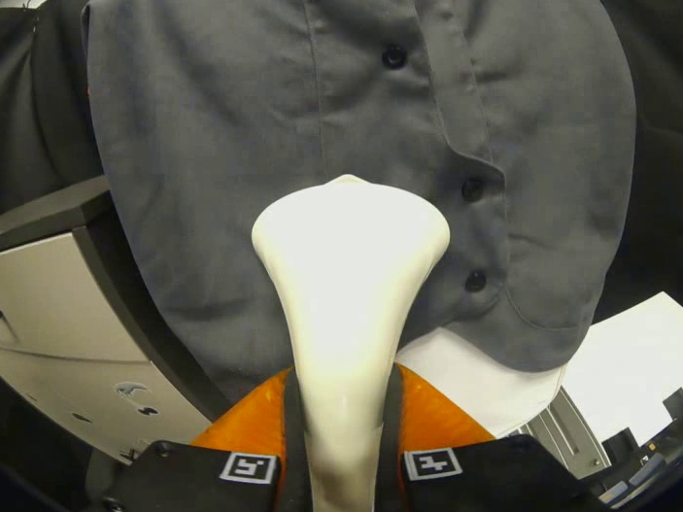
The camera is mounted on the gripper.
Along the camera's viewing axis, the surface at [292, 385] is 0.119 metres out.
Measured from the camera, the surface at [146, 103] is 0.149 metres away.
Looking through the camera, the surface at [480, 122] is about 0.173 metres away.
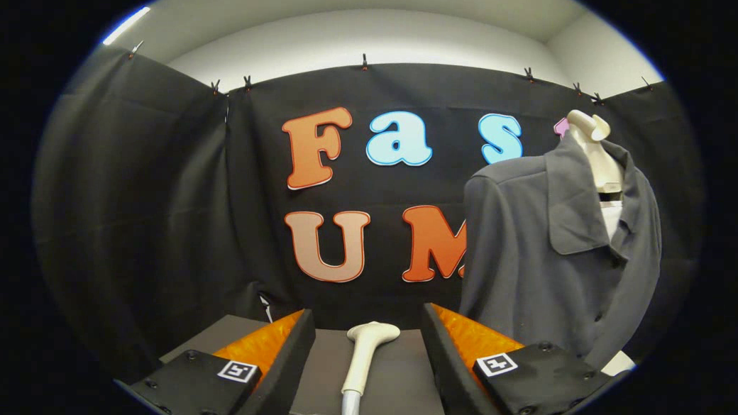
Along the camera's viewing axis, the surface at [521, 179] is 0.220 metres out.
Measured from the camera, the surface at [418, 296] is 0.869 metres away.
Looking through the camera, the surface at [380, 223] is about 0.880 metres away.
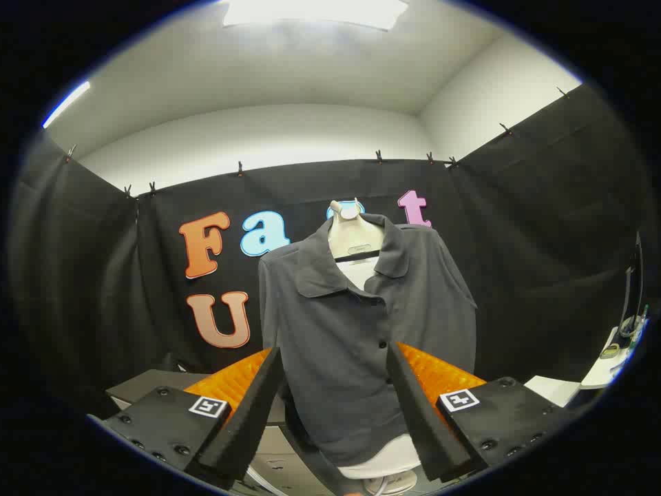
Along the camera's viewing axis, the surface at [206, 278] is 1.011 metres out.
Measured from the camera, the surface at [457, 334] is 0.388 metres away.
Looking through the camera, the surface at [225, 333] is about 0.973 metres away.
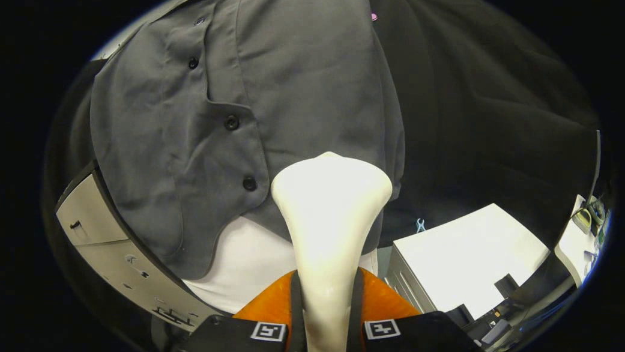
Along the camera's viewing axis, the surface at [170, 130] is 0.185 metres out.
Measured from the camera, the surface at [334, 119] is 0.199 metres away.
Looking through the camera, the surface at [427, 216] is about 1.182 metres away.
